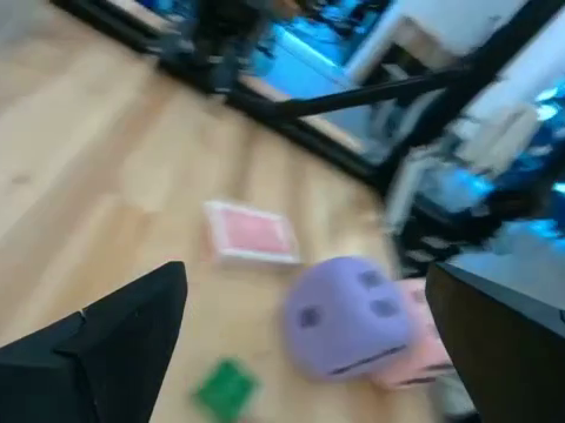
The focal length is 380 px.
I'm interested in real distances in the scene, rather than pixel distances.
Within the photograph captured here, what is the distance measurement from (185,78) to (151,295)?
1.750 feet

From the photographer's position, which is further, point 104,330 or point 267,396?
point 267,396

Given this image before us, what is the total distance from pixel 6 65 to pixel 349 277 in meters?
0.39

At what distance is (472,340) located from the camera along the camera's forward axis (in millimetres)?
87

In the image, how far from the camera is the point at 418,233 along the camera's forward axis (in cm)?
71.5

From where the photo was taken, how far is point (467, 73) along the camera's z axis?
544mm

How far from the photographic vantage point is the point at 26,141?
32.1 centimetres

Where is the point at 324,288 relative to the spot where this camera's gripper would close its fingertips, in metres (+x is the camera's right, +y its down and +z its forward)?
(0.024, 0.041, 0.193)

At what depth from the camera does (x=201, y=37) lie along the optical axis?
0.54m

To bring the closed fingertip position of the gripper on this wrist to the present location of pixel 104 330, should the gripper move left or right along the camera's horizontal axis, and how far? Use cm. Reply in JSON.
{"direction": "left", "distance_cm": 4.0}

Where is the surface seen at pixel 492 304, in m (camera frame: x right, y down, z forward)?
(0.044, 0.020, 0.080)

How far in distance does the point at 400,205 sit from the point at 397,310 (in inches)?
12.76

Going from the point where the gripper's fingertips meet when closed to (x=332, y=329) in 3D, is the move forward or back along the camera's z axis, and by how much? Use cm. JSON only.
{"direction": "forward", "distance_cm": 17.8}

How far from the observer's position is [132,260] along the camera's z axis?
0.976 feet

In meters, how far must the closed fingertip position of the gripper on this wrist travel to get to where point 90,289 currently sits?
0.21

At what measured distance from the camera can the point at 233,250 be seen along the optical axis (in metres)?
0.34

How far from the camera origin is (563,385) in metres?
0.06

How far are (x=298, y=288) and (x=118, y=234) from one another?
0.16 m

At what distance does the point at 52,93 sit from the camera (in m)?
0.38

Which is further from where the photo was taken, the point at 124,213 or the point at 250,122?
the point at 250,122

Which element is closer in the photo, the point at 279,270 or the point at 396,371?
the point at 396,371

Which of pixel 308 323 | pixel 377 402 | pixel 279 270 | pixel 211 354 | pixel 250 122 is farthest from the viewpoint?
pixel 250 122

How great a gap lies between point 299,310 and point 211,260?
92mm

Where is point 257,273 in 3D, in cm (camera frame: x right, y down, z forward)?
(-2.4, 5.9, 36.6)

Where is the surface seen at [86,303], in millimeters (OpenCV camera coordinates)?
(-132, 62, 253)

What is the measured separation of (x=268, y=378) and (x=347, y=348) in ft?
0.22

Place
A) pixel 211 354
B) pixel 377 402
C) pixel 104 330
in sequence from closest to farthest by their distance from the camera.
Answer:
pixel 104 330, pixel 211 354, pixel 377 402
